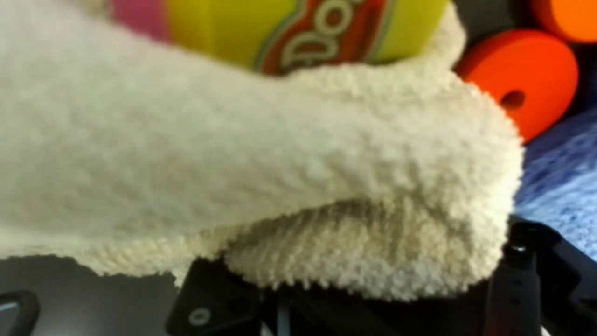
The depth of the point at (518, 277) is 0.09 m.
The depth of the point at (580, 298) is 0.09 m.
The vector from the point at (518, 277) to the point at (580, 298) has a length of 0.02 m.
